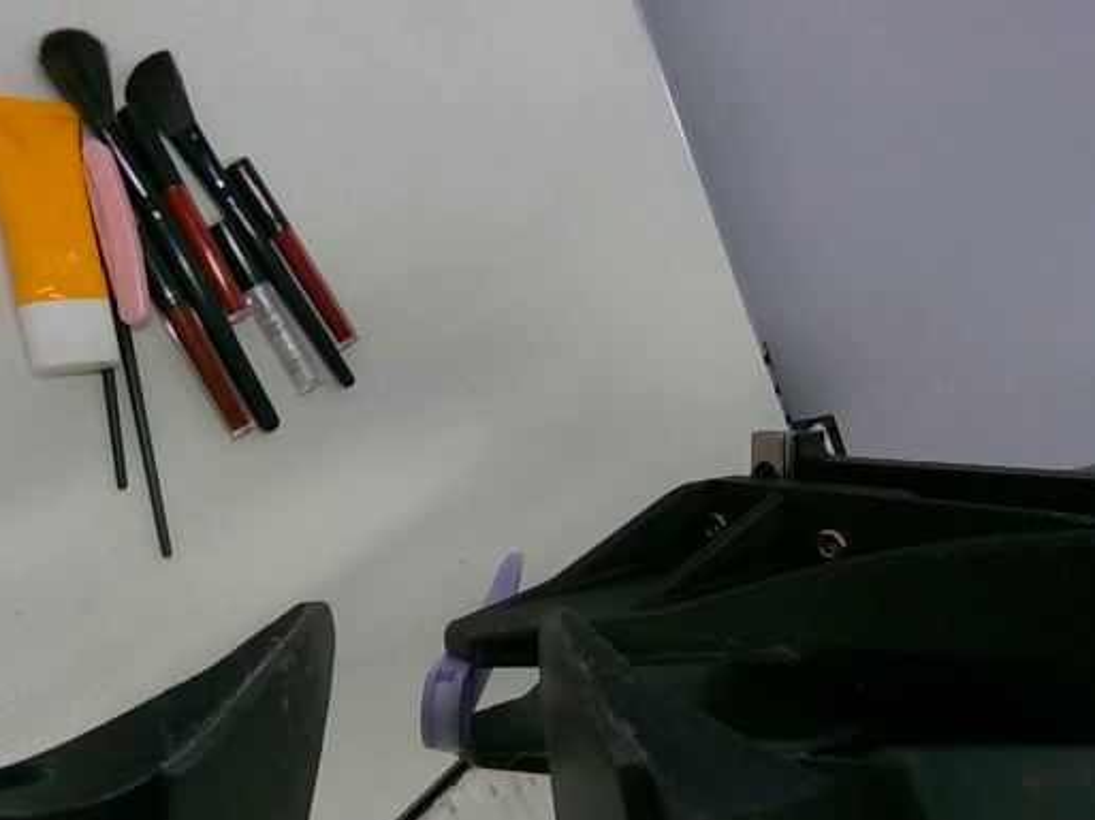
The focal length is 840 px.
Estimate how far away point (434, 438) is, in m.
0.474
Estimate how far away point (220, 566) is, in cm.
39.0
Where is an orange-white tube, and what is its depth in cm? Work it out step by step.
Position in the image: (28, 139)
Endpoints: (16, 98), (89, 370)
Apparent size = sqrt((89 - 16)^2 + (370 - 98)^2) = 282 px
Real size ≈ 11.6 cm
Depth = focal length * real size / apparent size = 840 * 11.6 / 282 = 34.6 cm
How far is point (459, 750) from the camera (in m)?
0.152
